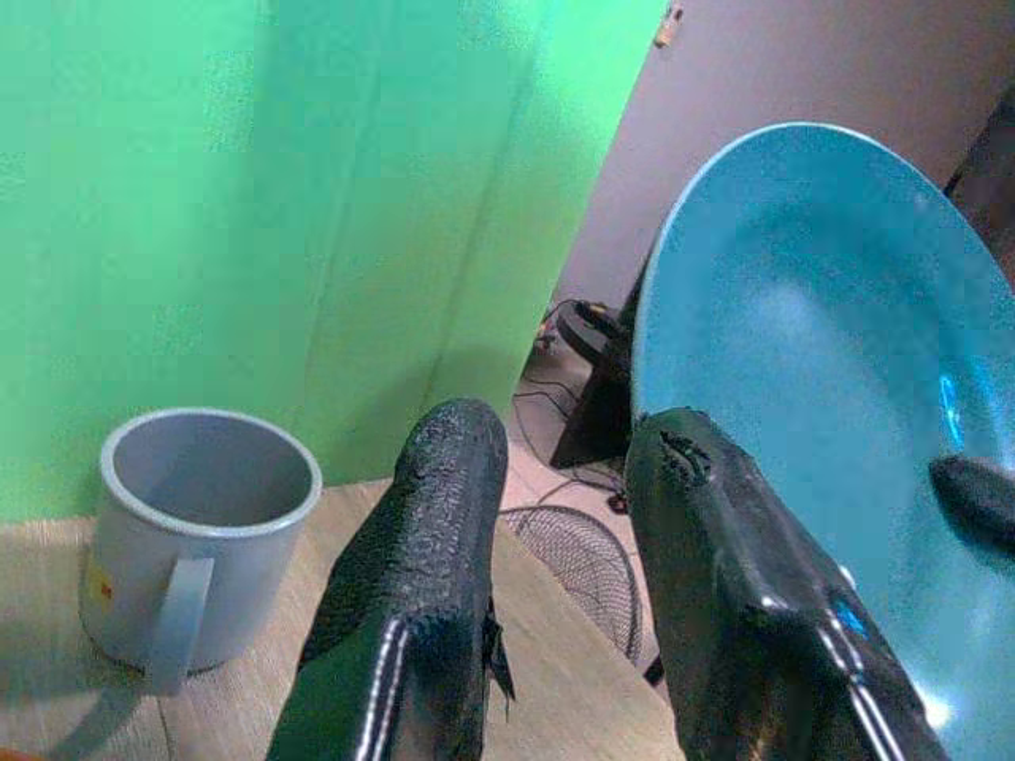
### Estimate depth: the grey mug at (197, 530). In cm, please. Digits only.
24.6

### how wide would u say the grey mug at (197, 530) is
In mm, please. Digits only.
81

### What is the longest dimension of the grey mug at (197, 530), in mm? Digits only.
116

